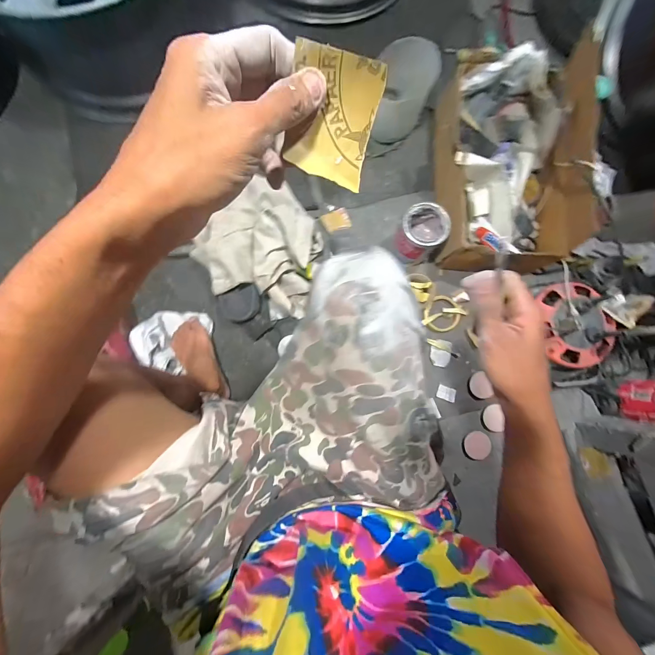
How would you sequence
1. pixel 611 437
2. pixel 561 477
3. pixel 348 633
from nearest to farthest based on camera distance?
pixel 348 633 → pixel 561 477 → pixel 611 437

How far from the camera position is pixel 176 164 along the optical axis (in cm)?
13.8

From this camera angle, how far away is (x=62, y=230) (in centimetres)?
13.9

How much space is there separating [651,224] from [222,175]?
1109 millimetres

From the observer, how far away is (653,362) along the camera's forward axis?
79.6cm

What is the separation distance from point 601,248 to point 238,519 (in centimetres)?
101.6

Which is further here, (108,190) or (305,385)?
(305,385)

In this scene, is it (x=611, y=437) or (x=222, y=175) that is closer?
(x=222, y=175)

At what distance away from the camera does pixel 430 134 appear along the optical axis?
81.1 centimetres

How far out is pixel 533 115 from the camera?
71.6 cm

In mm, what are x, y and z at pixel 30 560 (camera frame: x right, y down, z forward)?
(-714, 560, 706)

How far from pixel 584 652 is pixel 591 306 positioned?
0.678m

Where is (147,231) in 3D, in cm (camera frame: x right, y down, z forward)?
(-9.1, -4.8, 14.8)

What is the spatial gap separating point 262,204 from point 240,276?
7.34 inches

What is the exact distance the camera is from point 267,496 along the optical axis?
35.3cm

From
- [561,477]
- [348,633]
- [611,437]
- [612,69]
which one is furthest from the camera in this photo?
[612,69]

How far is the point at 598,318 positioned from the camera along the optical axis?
2.207 feet

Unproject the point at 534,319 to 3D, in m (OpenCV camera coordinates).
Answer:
(0.198, -0.008, 0.280)

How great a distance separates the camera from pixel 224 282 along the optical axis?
69.6 centimetres

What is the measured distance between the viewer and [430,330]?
2.475ft

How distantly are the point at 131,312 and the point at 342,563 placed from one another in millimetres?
712

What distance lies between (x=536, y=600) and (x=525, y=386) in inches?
7.04

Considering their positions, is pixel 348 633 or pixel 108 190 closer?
pixel 108 190
